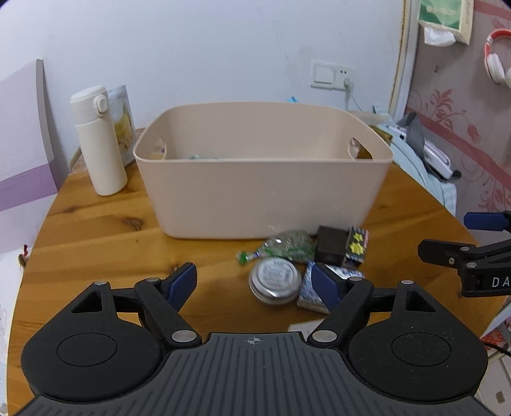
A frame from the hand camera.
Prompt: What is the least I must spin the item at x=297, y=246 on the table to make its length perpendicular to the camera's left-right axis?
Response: 89°

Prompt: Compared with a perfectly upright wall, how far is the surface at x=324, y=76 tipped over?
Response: 2°

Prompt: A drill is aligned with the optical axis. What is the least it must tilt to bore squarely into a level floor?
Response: 50°

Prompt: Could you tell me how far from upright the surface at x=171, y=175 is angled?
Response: 6°

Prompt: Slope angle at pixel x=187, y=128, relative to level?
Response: 83°

